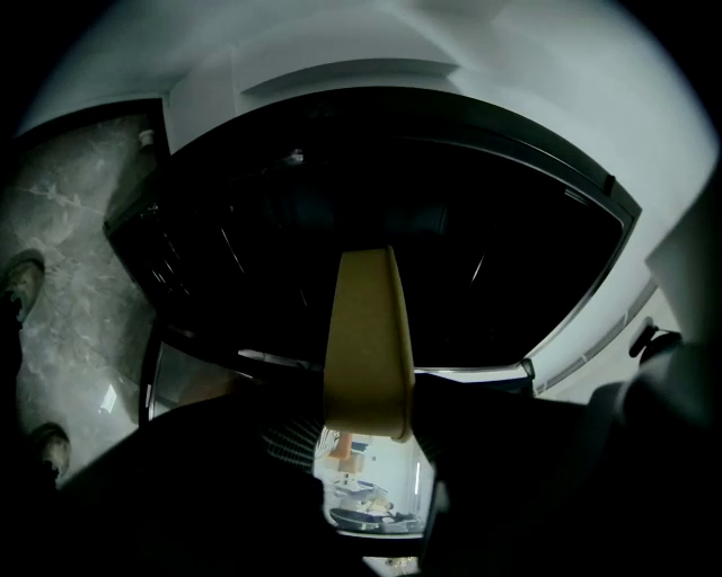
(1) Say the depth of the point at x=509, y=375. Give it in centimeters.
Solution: 25.9 cm
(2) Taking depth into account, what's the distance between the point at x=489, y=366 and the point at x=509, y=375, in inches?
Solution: 2.3 in
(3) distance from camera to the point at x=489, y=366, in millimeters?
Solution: 268 mm
